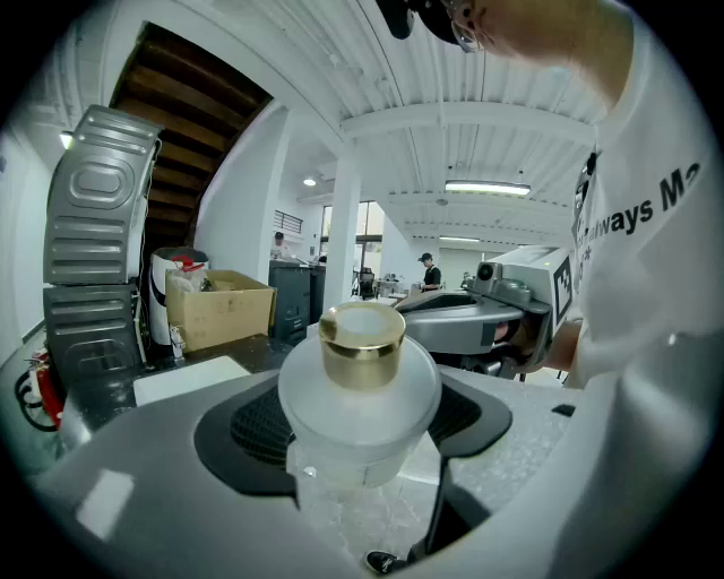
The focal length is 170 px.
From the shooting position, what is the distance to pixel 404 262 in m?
6.212

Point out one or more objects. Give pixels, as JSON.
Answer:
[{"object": "bottle", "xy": [360, 397]}, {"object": "gold cap", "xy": [362, 343]}]

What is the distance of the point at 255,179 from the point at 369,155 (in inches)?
62.46

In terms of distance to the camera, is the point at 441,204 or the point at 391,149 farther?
the point at 441,204

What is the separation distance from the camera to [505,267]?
0.511ft

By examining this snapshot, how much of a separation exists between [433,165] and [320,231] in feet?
18.567

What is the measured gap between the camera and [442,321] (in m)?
0.121

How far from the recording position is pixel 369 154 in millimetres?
1992

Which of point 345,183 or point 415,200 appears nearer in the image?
point 345,183

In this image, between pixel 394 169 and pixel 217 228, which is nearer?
pixel 217 228

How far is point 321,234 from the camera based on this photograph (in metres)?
6.927

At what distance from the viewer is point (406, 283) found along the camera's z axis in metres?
6.215

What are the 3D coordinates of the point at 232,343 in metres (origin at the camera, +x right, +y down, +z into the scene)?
(-0.703, 0.306, 0.775)

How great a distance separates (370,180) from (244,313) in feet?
9.095

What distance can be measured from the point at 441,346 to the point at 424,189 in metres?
3.435

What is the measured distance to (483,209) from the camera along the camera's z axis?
10.227 feet

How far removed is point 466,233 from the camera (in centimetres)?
445.4

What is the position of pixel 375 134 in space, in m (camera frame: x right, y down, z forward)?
(0.150, -1.794, 1.606)
